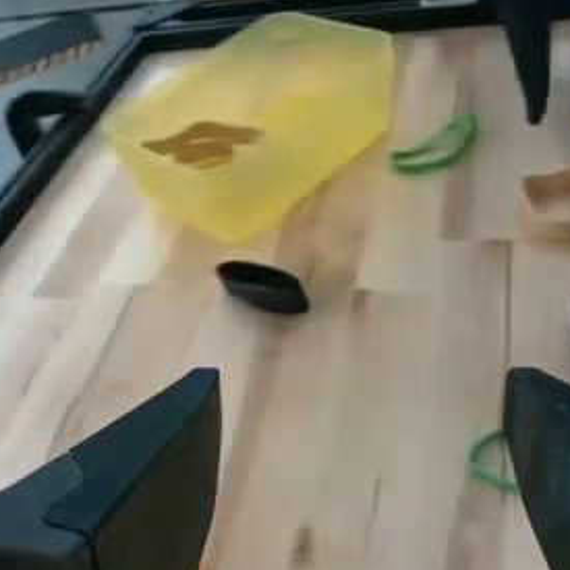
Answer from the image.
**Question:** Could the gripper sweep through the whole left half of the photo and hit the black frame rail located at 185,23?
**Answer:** yes

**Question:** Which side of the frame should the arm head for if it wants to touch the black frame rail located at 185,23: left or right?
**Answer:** left

